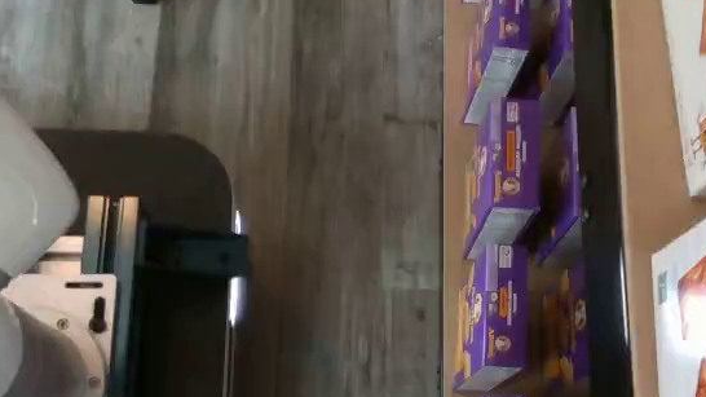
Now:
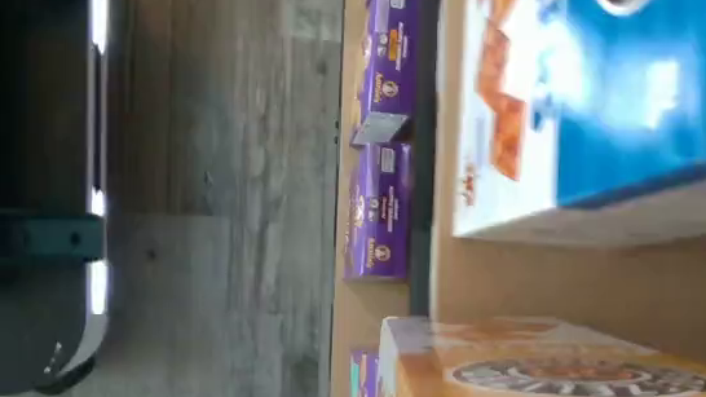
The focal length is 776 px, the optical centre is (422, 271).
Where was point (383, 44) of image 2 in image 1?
[494, 301]
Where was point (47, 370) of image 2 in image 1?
out of view
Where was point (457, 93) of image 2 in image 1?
out of view
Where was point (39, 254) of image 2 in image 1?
out of view
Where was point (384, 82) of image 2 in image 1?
[497, 337]
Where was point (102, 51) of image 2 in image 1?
[233, 325]
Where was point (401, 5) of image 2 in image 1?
[509, 266]
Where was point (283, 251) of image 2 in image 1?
out of view
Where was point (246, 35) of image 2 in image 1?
[349, 289]
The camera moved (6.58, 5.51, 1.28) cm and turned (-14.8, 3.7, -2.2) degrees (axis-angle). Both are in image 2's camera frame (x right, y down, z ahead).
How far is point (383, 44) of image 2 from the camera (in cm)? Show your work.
Same point in image 1: (494, 301)
Lens distortion: small
Corrected for the turn = (494, 301) rotated by (14.8, -3.7, 2.2) degrees = (447, 100)
Parallax in x = 447 - 383 = 64 px
Pixels from centre = 447 - 422 = 25 px
Depth = (focal length * move right - pixels from centre * move ahead) / parallax = (776 * 6.58 - 25 * 1.28) / 64 = (5106.08 - 32) / 64 = 5074.08 / 64 = 79.3 cm
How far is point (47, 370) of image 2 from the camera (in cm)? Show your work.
Same point in image 1: out of view, so can't triangulate
Estimated depth ≈ 68.4 cm
